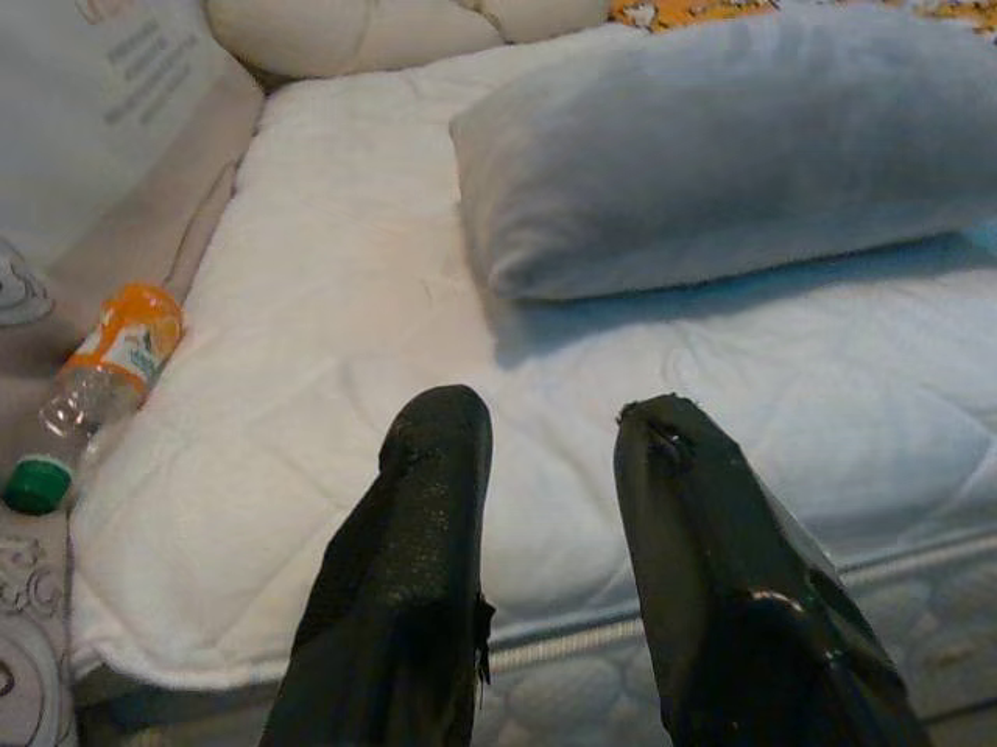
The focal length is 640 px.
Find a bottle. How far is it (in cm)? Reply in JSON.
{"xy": [102, 385], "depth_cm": 41.3}
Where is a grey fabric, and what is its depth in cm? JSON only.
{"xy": [697, 154], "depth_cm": 36.8}
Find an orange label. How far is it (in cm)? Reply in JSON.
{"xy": [133, 341], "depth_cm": 43.7}
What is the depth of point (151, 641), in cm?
31.2
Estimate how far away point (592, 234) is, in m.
0.378
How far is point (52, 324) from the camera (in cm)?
42.0
